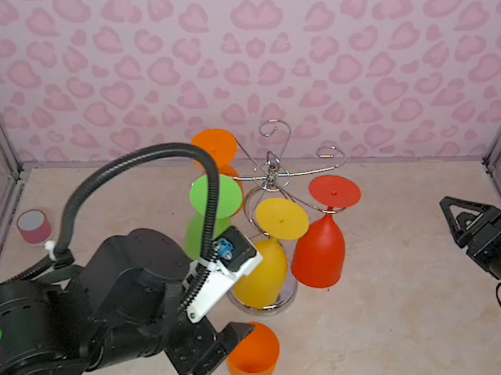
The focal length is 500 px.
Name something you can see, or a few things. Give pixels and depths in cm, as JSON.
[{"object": "pink tape roll", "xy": [34, 227], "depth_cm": 104.3}]
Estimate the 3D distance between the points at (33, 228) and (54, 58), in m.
0.355
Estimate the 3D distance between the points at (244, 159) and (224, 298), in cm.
36.1
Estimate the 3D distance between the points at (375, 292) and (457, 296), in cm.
16.0
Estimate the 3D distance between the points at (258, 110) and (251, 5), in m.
0.256
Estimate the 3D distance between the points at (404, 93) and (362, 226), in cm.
31.0
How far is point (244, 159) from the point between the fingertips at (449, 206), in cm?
30.9
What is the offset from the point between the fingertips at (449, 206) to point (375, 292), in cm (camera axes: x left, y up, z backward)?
2.0, -17.4, -29.2
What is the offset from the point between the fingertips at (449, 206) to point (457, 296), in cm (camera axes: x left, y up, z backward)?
-13.9, -17.9, -28.3
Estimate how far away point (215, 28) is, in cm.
100.1
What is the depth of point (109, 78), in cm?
108.5
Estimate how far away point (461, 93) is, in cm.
111.8
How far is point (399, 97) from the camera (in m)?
1.131
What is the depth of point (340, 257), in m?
0.794
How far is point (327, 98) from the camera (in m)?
1.129
